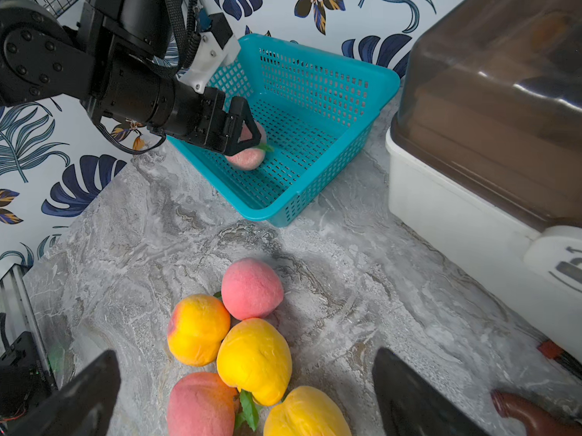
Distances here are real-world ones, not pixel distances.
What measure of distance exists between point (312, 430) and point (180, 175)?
0.467 metres

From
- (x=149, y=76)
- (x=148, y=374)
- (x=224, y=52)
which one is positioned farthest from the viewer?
(x=148, y=374)

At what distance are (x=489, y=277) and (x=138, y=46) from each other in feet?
1.315

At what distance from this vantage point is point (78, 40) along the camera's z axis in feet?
0.683

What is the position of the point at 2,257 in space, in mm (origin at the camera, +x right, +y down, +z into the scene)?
(-657, 85, 487)

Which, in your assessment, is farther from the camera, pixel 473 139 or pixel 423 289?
pixel 423 289

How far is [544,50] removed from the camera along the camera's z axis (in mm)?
169

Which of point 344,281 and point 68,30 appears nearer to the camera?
point 68,30

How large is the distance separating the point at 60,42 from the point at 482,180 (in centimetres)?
34.9

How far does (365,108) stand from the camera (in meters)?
0.410

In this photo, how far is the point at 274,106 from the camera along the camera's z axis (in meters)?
0.547

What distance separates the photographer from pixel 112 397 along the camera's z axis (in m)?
0.081

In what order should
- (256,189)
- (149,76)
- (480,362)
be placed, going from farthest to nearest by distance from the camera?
(256,189) → (480,362) → (149,76)

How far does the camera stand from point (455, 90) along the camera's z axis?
19.8 centimetres

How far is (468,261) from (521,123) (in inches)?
6.15

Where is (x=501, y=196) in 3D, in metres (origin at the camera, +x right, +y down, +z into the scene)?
(0.147, -0.014, 0.212)

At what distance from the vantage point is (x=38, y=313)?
43.6 centimetres

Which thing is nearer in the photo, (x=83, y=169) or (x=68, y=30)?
(x=68, y=30)

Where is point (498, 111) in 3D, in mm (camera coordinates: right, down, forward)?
(127, -62, 185)

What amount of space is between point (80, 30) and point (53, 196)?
504 millimetres

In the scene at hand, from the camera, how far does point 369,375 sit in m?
0.298

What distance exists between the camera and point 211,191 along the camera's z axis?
0.480m

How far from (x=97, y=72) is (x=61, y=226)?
54.3 centimetres
